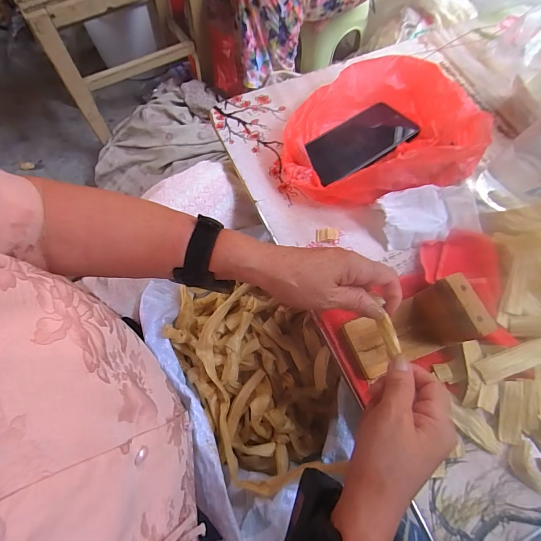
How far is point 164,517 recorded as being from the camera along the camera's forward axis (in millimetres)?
238

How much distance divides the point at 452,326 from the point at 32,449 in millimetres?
324

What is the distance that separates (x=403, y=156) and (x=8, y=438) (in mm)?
389

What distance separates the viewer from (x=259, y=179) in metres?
0.450

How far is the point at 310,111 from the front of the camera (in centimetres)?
46.2

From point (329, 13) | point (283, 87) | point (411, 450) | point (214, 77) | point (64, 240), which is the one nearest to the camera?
point (411, 450)

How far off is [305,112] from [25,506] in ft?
1.534

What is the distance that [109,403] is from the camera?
8.36 inches

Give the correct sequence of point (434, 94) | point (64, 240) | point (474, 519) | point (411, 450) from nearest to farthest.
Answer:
point (411, 450) < point (64, 240) < point (474, 519) < point (434, 94)

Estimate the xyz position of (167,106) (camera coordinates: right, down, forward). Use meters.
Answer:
(-0.277, -0.440, 0.912)

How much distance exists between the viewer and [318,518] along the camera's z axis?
0.255 m

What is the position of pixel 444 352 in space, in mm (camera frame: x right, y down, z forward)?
(184, 87, 360)

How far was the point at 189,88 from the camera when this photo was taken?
3.053 ft

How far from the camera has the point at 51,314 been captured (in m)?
0.206

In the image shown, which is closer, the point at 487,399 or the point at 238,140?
the point at 487,399

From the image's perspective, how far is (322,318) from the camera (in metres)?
0.375

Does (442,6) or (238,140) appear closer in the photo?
(238,140)

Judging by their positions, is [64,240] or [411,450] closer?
[411,450]

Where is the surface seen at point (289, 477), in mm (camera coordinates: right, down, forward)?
(19, 208, 342)

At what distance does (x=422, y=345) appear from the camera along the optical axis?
352mm

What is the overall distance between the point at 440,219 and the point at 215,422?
14.13 inches

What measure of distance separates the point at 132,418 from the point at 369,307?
21.3cm

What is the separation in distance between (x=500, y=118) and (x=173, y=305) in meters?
0.541
